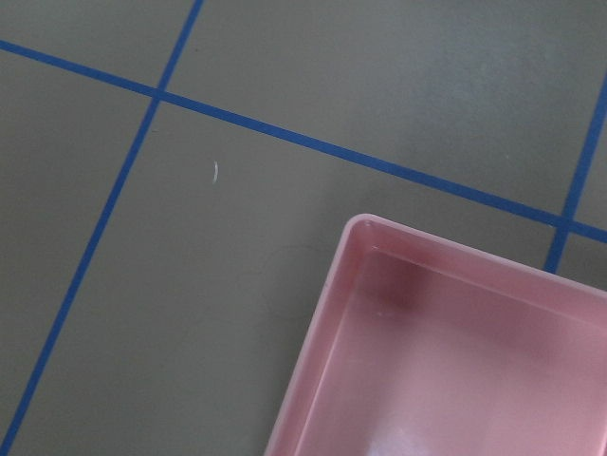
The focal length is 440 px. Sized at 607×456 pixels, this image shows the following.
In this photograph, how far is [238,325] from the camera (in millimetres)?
402

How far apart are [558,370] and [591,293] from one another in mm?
113

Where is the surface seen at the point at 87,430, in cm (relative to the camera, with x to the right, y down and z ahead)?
(-20.4, 19.2, 41.2)

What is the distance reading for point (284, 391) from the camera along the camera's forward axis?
0.39m

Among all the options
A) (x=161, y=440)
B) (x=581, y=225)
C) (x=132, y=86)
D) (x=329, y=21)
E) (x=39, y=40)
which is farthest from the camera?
(x=39, y=40)

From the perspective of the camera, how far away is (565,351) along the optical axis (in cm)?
35.1

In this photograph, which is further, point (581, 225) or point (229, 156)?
point (229, 156)

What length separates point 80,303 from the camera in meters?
0.43

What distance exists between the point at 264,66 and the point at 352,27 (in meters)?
0.09

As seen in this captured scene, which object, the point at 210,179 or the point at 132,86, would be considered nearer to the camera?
the point at 210,179

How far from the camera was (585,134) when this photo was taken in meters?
0.38

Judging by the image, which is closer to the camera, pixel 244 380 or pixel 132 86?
pixel 244 380

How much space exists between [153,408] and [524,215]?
37.4 centimetres

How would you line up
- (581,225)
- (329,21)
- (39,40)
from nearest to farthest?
(581,225), (329,21), (39,40)

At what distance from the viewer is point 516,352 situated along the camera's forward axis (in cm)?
35.7

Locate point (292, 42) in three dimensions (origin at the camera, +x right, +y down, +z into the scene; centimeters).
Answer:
(-1.2, -18.3, 43.7)

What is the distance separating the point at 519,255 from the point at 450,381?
12.1 cm

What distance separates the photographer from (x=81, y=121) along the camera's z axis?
0.47 m

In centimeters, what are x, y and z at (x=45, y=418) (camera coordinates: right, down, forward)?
(-25.1, 18.5, 42.1)

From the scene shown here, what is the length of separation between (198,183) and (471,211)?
0.840ft

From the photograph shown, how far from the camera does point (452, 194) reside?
1.270ft

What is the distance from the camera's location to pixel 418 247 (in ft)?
1.07

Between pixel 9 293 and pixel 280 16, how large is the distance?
39.6cm
